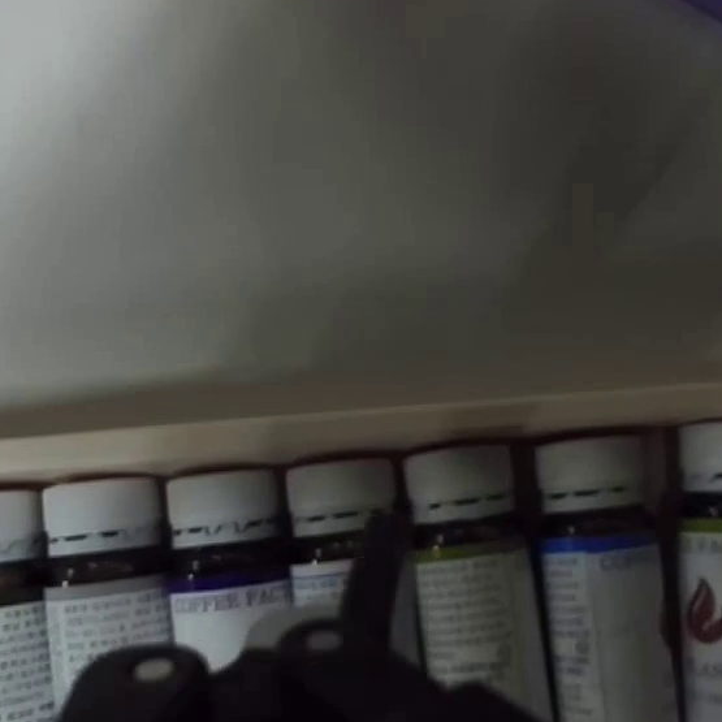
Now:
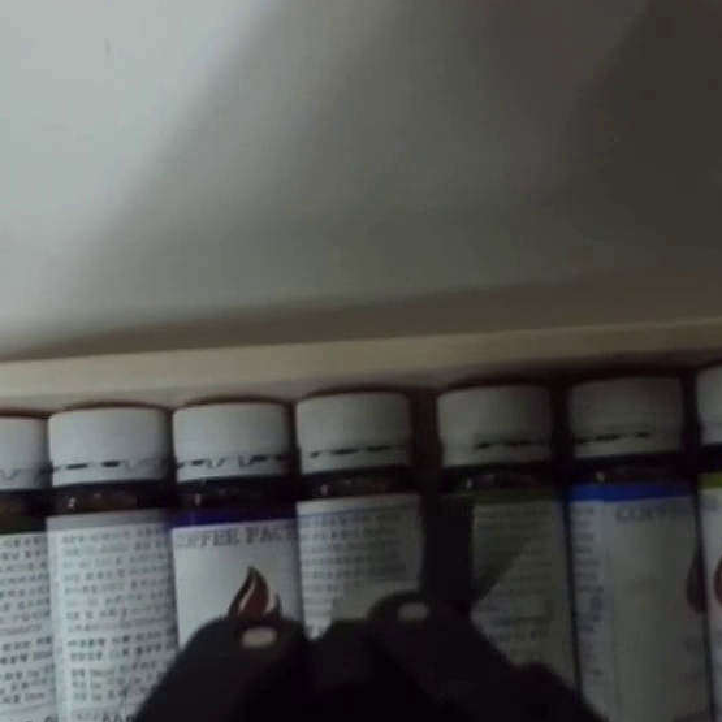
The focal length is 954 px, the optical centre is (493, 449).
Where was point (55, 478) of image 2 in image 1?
[51, 549]
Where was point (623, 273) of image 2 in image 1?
[585, 335]
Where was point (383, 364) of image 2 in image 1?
[371, 432]
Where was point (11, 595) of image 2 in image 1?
[13, 665]
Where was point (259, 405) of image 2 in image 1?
[250, 472]
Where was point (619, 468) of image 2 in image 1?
[588, 522]
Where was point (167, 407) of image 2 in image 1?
[159, 477]
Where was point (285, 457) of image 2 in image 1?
[278, 522]
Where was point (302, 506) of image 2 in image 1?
[297, 569]
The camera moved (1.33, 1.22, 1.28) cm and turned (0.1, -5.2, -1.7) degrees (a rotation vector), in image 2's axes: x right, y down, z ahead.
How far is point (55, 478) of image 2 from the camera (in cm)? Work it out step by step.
Same point in image 1: (51, 549)
Lens distortion: small
Corrected for the turn = (51, 549) rotated by (-0.1, 5.2, 1.7) degrees = (149, 536)
Parallax in x = 149 - 55 = 94 px
Pixels from centre = 149 - 493 = -344 px
Depth = (focal length * move right - pixels from centre * move ahead) / parallax = (954 * 1.33 - (-344) * 1.28) / 94 = (1268.82 - (-440.32)) / 94 = 1709.14 / 94 = 18.2 cm
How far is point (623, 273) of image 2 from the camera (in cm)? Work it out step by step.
Same point in image 1: (585, 335)
Lens distortion: small
Corrected for the turn = (585, 335) rotated by (-0.1, 5.2, 1.7) degrees = (677, 339)
Parallax in y = 339 - 273 = 66 px
Pixels from centre = 339 - 449 = -110 px
Depth = (focal length * move down - pixels from centre * move ahead) / parallax = (954 * 1.22 - (-110) * 1.28) / 66 = (1163.88 - (-140.8)) / 66 = 1304.68 / 66 = 19.8 cm
